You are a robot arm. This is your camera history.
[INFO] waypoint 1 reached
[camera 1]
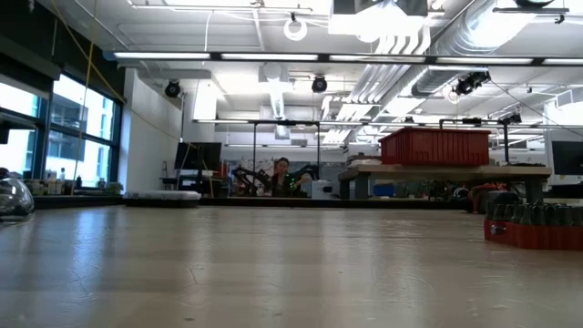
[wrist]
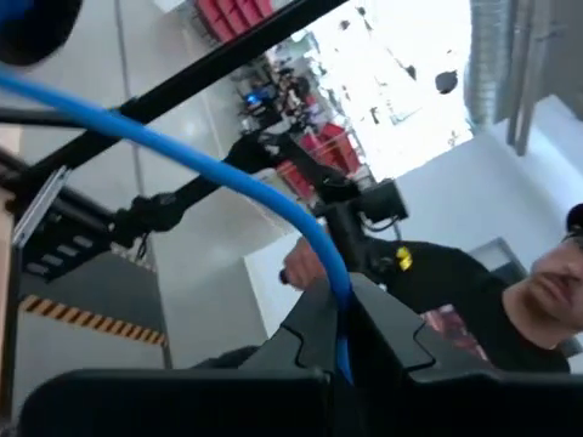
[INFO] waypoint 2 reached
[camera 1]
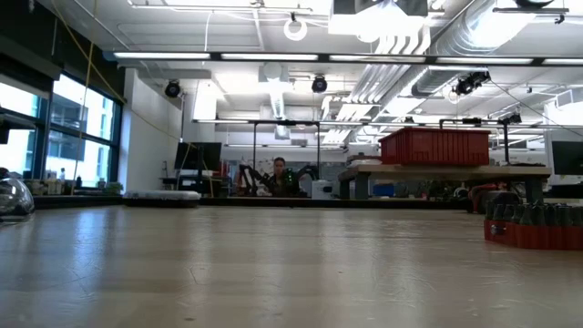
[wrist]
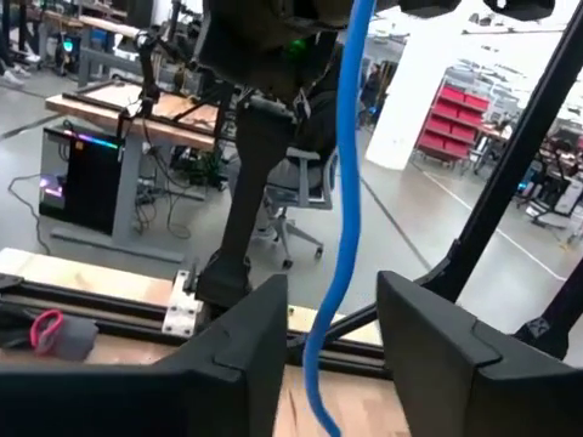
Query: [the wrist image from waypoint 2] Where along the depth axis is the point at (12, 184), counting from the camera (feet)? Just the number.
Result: 8.4
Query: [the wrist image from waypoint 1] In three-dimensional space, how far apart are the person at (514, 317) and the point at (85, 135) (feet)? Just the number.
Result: 2.7
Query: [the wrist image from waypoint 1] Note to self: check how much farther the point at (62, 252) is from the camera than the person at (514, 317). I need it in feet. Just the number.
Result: 0.5
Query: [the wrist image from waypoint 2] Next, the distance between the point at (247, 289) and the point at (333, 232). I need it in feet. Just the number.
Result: 8.9
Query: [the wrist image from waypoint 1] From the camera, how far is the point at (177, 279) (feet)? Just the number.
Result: 8.8
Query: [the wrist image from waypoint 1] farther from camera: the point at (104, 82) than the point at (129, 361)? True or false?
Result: True
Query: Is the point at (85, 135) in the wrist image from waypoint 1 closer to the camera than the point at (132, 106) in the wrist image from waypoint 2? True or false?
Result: True
